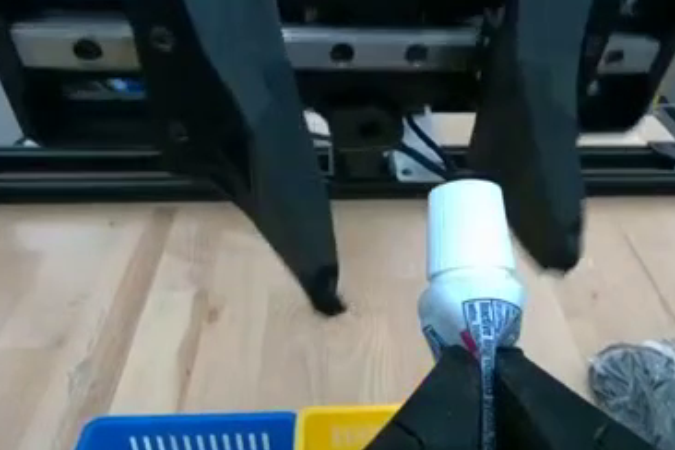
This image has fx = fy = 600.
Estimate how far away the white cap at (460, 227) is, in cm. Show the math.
Real span ≈ 1.4 cm
Opposite edges: (428, 230), (505, 223)
Span in the image = √((505 - 428)² + (230 - 223)²) = 77 px
Distance = focal length · real span / span in the image = 600 · 1.4 / 77 = 10.9 cm
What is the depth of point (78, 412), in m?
0.383
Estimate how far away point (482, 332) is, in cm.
10.0
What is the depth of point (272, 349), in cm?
43.4
